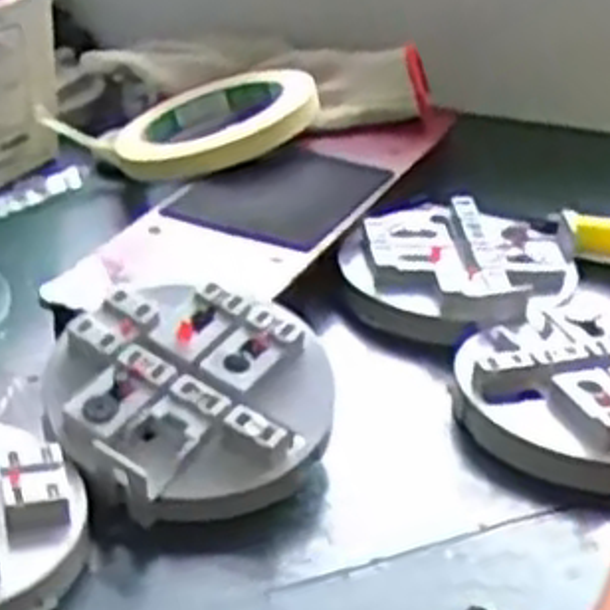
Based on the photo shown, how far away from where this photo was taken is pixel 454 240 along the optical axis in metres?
0.58

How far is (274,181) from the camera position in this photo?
607 mm

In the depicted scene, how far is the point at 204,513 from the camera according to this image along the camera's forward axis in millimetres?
413

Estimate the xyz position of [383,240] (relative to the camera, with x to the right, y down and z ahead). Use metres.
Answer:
(0.035, -0.029, 0.570)

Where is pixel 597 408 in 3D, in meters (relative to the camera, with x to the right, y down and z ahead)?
(0.104, 0.038, 0.455)

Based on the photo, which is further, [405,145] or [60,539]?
[405,145]

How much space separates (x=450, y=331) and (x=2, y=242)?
9.13 inches

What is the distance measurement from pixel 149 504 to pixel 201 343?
66 mm

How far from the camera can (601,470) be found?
1.451 ft

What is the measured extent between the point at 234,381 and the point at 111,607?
3.72 inches

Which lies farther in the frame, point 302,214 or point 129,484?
point 302,214

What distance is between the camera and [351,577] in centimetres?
39.9

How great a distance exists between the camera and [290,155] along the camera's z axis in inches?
24.52

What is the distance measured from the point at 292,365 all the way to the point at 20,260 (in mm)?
216

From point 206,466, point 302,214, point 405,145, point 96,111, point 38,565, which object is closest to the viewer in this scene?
point 38,565

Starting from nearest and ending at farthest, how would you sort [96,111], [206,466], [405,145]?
1. [206,466]
2. [405,145]
3. [96,111]

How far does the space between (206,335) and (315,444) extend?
0.06 metres

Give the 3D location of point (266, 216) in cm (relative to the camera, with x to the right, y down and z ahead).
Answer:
(-1.8, -4.1, 58.1)

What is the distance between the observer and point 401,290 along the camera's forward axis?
0.54 meters

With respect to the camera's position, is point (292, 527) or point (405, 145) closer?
point (292, 527)

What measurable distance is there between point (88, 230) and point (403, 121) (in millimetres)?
180

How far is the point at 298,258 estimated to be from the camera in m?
0.54

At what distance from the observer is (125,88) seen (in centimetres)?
70.4
